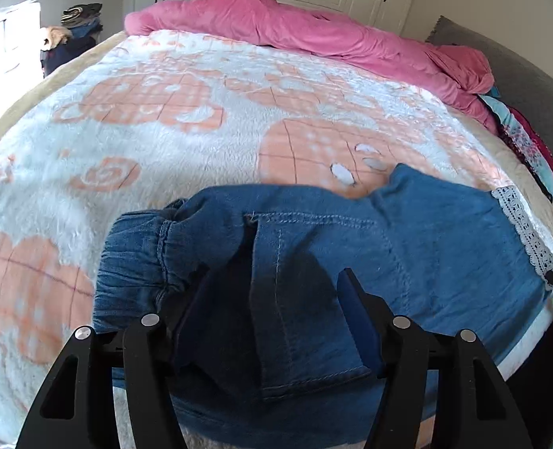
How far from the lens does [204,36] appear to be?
45.0 cm

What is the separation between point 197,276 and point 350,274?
0.067m

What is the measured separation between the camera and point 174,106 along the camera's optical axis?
258 mm

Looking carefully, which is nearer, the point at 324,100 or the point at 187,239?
the point at 187,239

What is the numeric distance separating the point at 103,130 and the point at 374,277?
0.296 meters

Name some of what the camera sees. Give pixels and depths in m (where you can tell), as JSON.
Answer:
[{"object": "white lace hem", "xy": [528, 235]}, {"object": "back pocket", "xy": [313, 318], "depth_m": 0.119}, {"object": "pink duvet", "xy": [294, 28], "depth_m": 0.573}, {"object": "grey headboard", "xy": [543, 93]}, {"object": "elastic waistband", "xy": [135, 262], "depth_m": 0.096}]

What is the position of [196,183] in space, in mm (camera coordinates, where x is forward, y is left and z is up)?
(192, 66, 34)

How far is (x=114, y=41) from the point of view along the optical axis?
1.683ft

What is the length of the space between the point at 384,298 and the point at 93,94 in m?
0.438

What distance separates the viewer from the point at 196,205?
12.4 cm

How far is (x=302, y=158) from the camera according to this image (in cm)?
24.2

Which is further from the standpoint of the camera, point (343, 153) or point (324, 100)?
point (324, 100)

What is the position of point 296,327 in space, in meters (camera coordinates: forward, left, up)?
(0.115, -0.010, -0.052)

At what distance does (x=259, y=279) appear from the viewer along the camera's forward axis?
0.122 meters

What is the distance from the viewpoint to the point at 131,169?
18.6cm

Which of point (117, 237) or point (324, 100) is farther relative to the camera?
point (324, 100)

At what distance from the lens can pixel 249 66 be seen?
1.327 feet

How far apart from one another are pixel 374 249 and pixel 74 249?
0.207 metres
